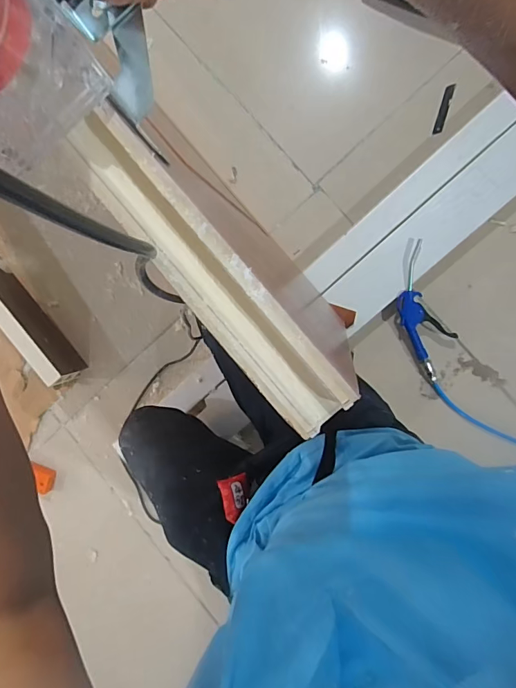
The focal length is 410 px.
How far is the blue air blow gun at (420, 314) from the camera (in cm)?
82.6
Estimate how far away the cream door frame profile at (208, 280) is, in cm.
22.9
